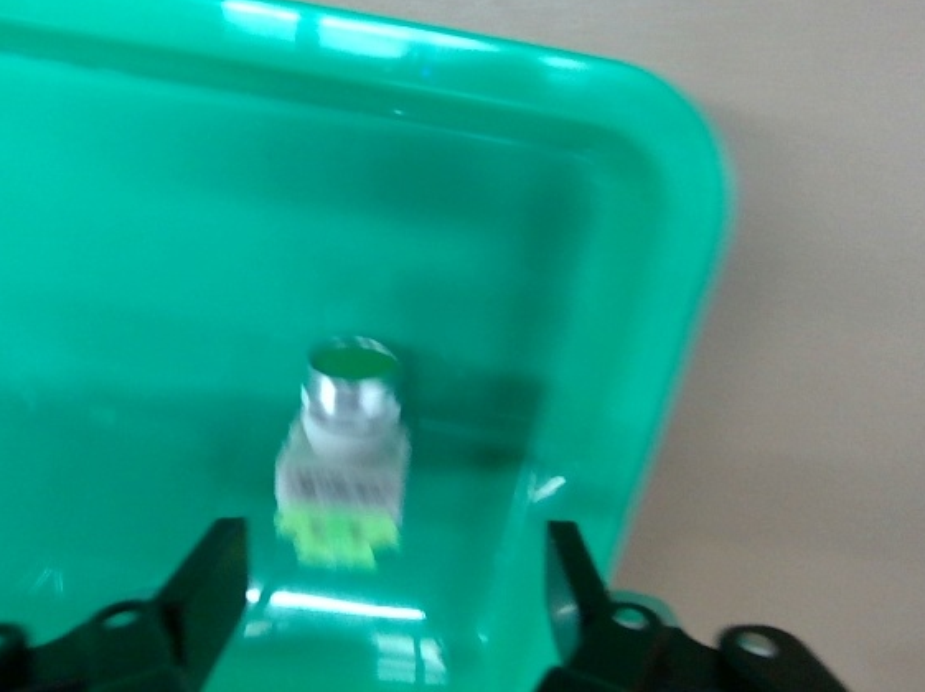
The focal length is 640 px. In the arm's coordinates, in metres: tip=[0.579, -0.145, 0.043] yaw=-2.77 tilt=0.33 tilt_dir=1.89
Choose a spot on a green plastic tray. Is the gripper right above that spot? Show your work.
Green plastic tray: at (173, 185)
Spot straight below the gripper: (405, 450)
Offset right in the picture ≈ -0.065 m
Offset up in the picture ≈ 0.081 m
Picture right, in the arm's axes = (cos(yaw), sin(yaw)) = (cos(-2.77), sin(-2.77)) = (-0.932, -0.363)
Picture up, in the arm's axes = (-sin(yaw), cos(yaw)) = (0.363, -0.932)
Move = offset right · picture right + offset up · picture up = -0.065 · (-0.932, -0.363) + 0.081 · (0.363, -0.932) = (0.090, -0.052) m
New position = tip + move = (0.579, -0.145) + (0.090, -0.052) = (0.669, -0.197) m
Length of the move = √(0.090² + (-0.052)²) = 0.104 m
Lined up (within 0.02 m)? 0.104 ≥ 0.02, so no
